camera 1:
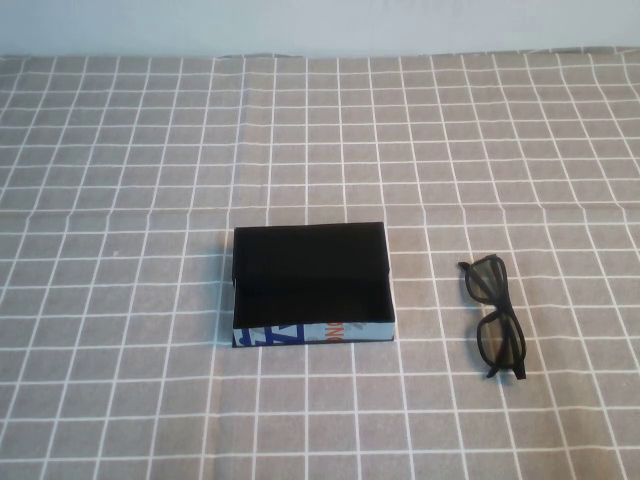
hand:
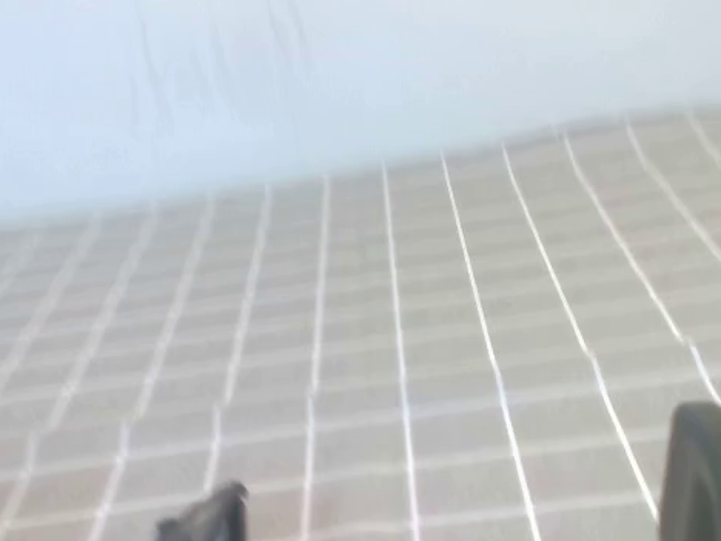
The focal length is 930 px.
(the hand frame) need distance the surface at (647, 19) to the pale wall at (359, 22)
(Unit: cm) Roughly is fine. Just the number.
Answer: 23
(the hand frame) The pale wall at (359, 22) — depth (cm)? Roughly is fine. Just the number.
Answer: 74
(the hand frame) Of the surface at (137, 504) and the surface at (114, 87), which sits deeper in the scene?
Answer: surface at (114, 87)
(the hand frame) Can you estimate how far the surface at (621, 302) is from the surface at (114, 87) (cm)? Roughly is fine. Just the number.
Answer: 45
